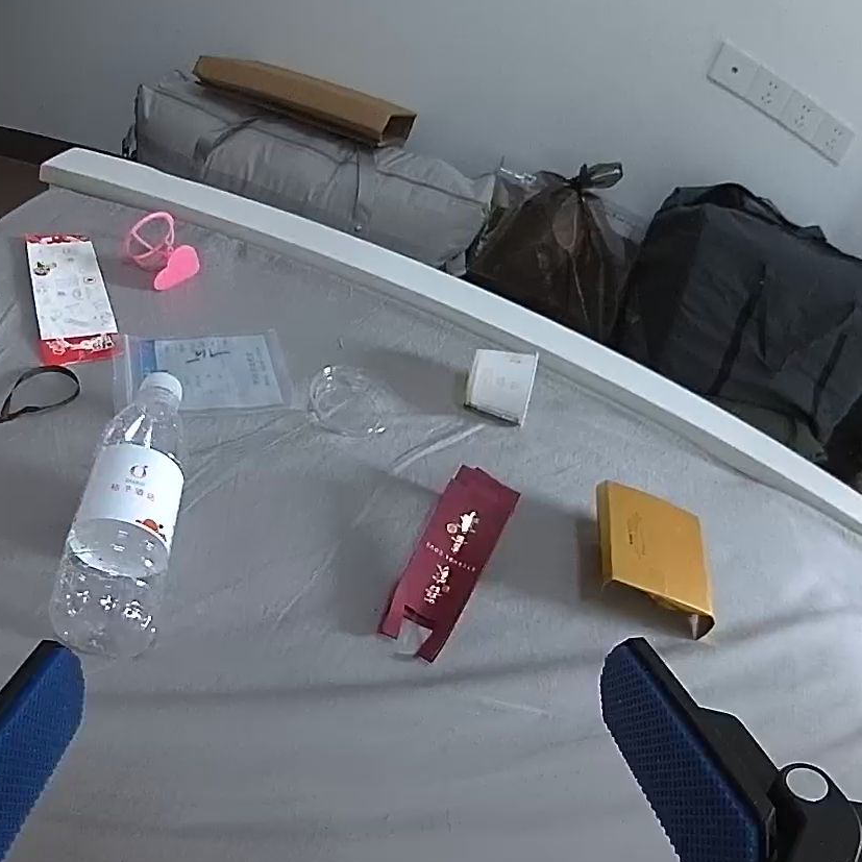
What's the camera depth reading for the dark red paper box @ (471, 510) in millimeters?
454 millimeters
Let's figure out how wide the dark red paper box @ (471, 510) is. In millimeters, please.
47 millimeters
